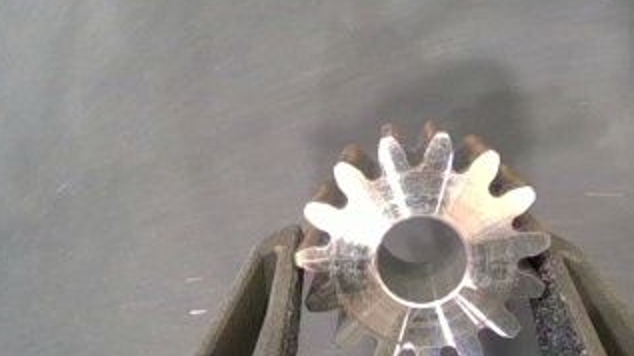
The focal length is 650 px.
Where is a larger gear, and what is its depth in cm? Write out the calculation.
Position in the image: (421, 301)
Edges: (331, 309), (530, 189)
Apparent size = sqrt((530 - 331)^2 + (309 - 189)^2) = 232 px
Physical size: about 3.9 cm
Distance = focal length * physical size / apparent size = 650 * 3.9 / 232 = 10.9 cm
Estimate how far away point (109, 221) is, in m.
0.188
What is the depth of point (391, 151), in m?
0.106
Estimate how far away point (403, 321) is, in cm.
11.1
